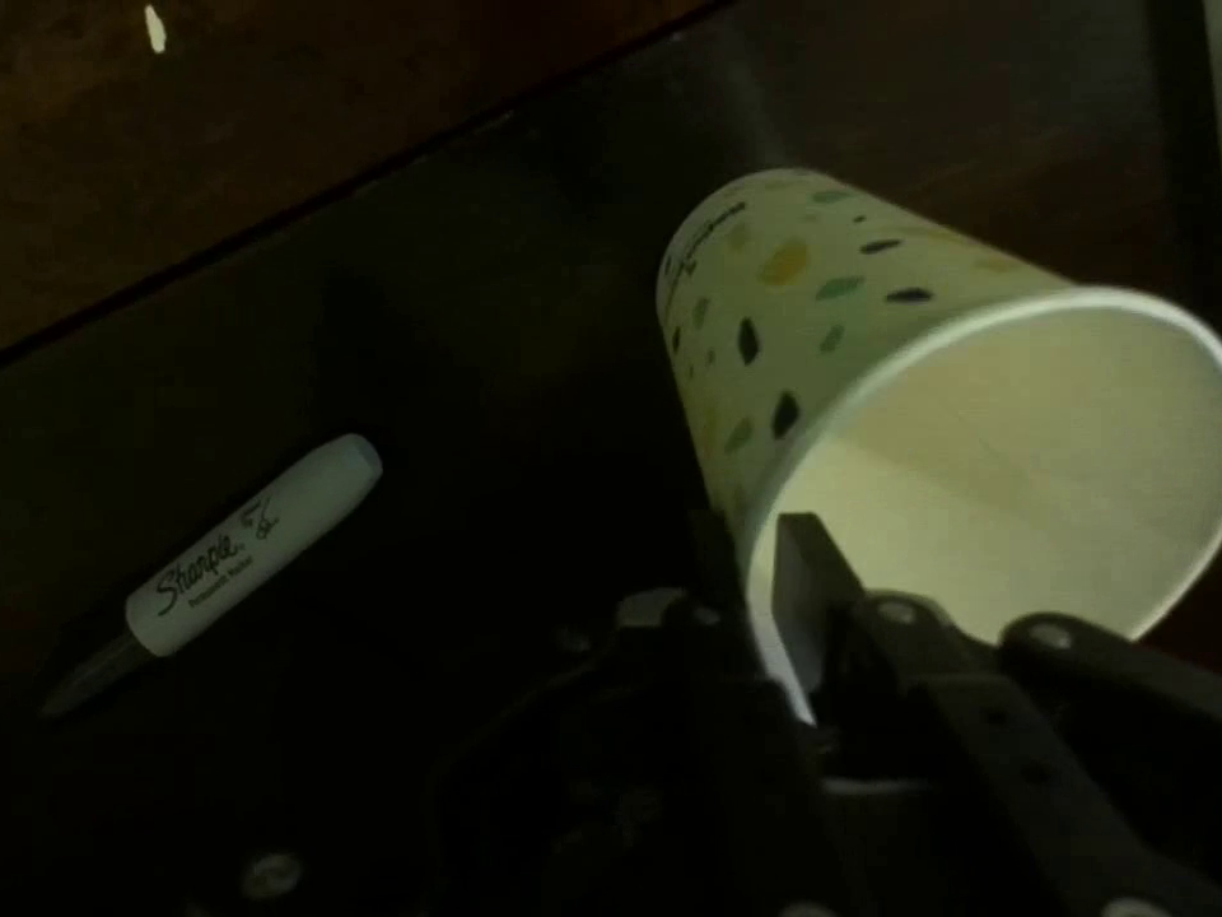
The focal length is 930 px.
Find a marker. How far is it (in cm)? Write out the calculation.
Position in the image: (318, 492)
Edges: (184, 552), (229, 609)
Span in pixels = sqrt((229 - 184)**2 + (609 - 552)**2) = 73 px
Real span ~ 2.0 cm
Distance = focal length * real span / span in pixels = 930 * 2.0 / 73 = 25.5 cm
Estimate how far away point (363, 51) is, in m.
0.20
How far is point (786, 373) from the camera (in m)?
0.15
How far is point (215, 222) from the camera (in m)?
0.22
